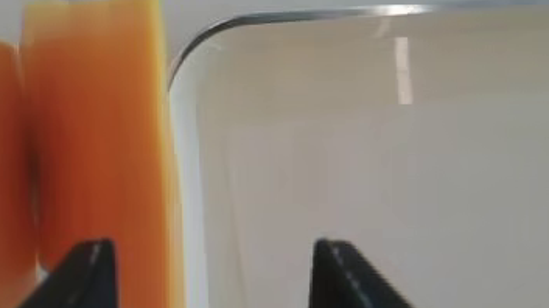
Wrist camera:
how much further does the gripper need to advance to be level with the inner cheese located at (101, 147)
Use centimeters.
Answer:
About 6.2 cm.
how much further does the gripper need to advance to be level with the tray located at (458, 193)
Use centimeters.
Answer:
About 11.8 cm.
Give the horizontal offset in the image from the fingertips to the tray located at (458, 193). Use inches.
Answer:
3.2 in right.
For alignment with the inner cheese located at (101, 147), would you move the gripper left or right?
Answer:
Left.
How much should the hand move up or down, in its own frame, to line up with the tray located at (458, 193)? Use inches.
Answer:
2.0 in down.
